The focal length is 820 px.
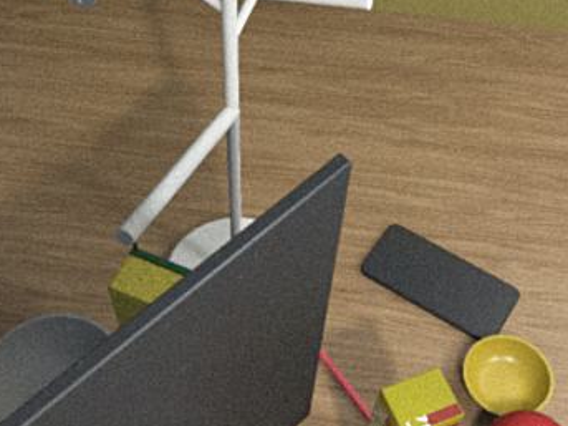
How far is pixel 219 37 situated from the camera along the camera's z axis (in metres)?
1.011

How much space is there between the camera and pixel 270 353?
46.6 centimetres

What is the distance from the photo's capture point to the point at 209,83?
0.967 metres

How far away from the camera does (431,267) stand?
82.3 cm

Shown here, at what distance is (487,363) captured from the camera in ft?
2.518

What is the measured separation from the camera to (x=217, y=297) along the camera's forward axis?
0.359 meters
